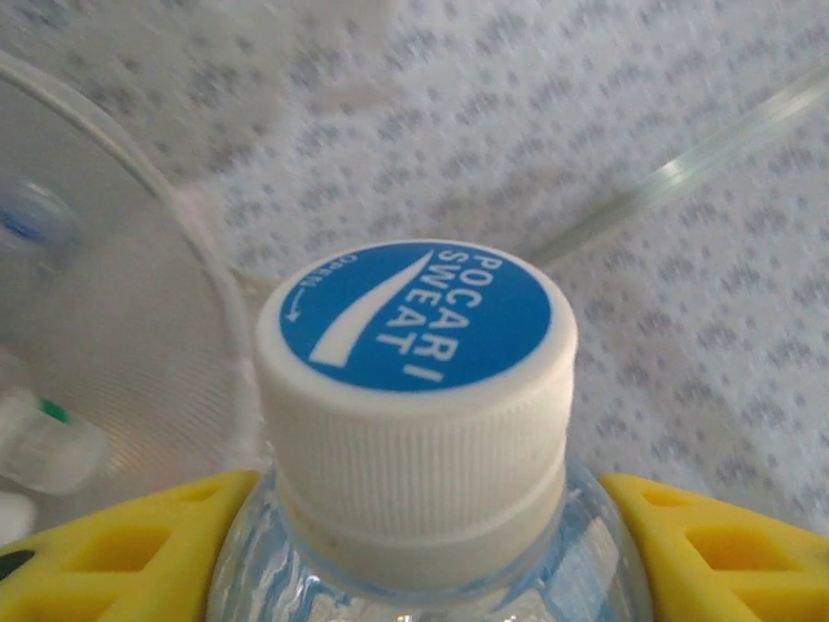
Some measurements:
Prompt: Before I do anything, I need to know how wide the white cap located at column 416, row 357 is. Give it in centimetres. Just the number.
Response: 3.9

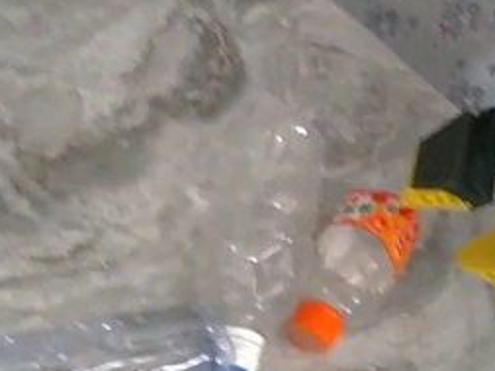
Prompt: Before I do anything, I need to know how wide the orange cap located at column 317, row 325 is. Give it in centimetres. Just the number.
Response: 3.1

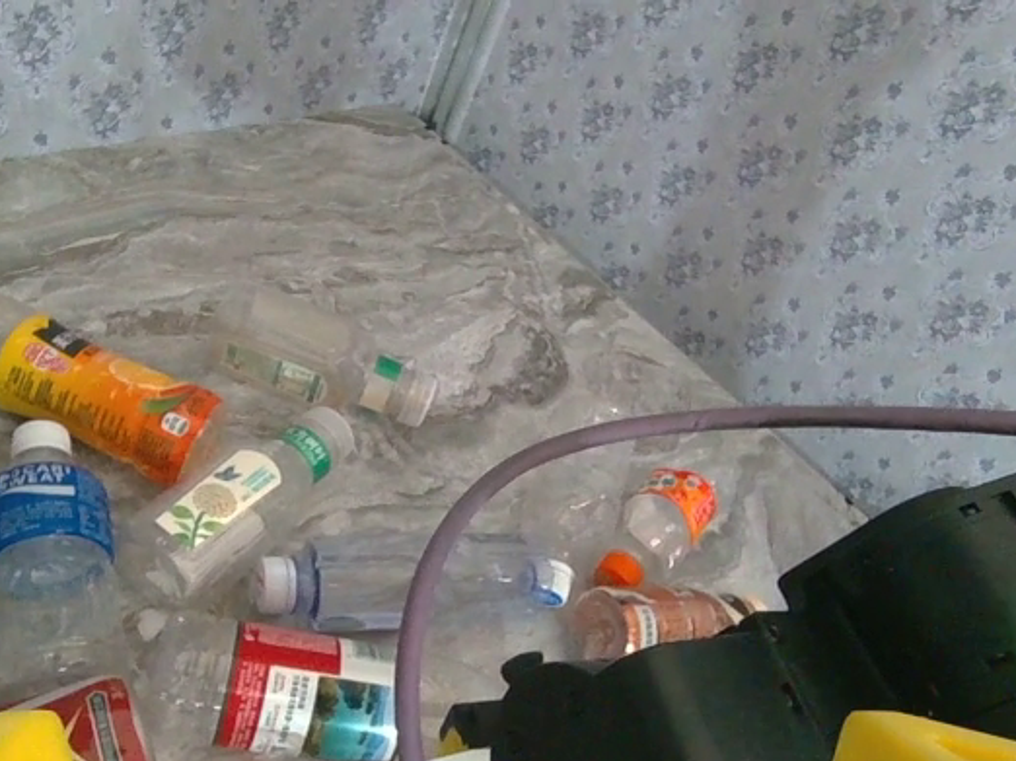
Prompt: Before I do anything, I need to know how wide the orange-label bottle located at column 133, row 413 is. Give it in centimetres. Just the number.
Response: 5.6

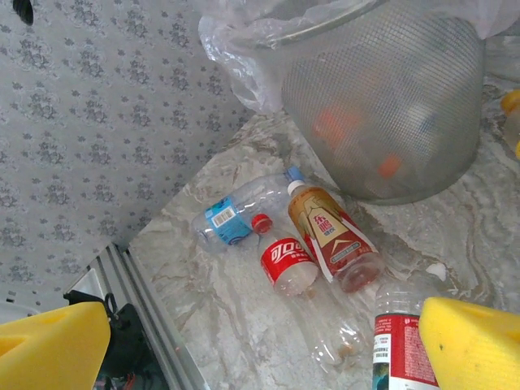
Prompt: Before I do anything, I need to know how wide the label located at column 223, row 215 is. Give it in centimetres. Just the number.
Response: 4.7

